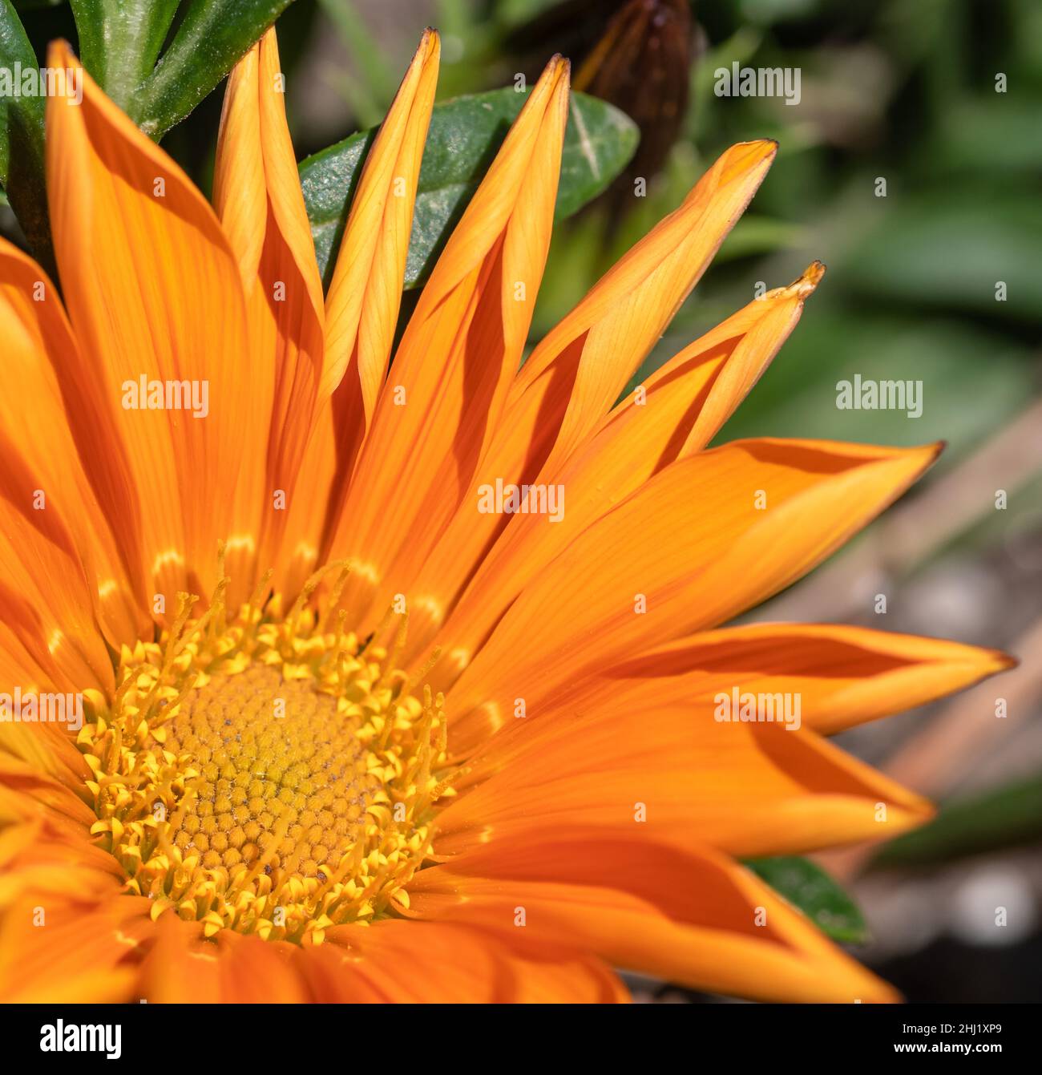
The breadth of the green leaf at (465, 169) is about 10 millimeters.
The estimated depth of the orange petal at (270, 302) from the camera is 111 millimeters.
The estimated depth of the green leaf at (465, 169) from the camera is 114 millimeters.
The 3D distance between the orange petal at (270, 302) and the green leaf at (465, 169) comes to 13 millimeters.
